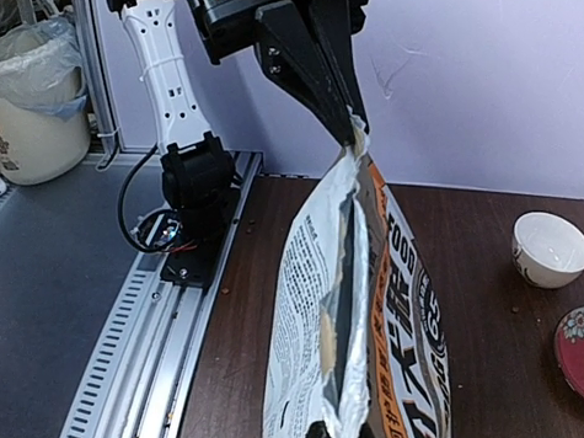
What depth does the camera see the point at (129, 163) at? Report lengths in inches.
29.1 in

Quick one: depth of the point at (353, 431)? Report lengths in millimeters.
75 mm

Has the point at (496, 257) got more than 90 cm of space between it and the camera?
no

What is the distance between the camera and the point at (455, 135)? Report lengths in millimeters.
670 mm

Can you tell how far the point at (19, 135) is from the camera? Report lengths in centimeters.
61.3 cm

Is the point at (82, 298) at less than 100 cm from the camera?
yes

